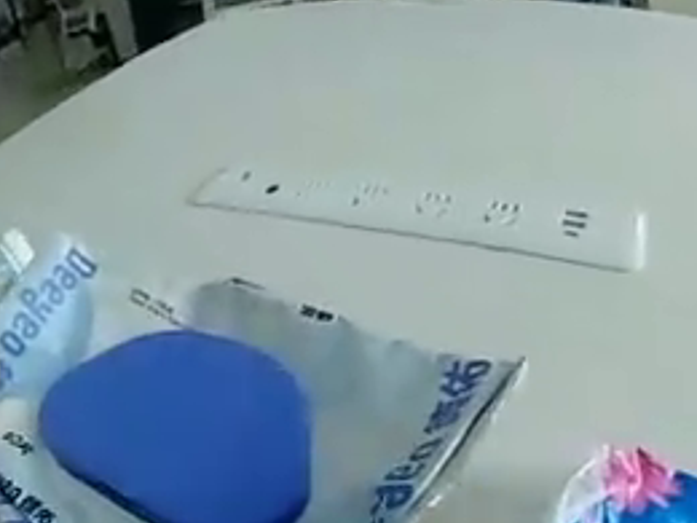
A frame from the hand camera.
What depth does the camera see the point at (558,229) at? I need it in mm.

295 mm.

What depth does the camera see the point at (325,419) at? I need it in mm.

168 mm.

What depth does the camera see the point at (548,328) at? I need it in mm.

241 mm.

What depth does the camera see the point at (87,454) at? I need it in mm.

168 mm.

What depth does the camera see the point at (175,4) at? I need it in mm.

3221 mm.

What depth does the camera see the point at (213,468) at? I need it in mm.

158 mm.

